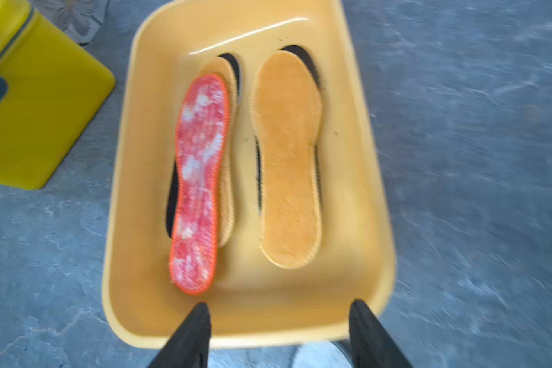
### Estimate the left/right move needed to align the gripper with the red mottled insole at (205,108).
Left 8.3 cm

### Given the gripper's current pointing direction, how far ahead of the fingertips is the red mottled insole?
Approximately 23.9 cm

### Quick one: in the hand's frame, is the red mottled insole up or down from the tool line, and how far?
Up 1.0 cm

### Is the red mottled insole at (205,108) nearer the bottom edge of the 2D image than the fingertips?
No

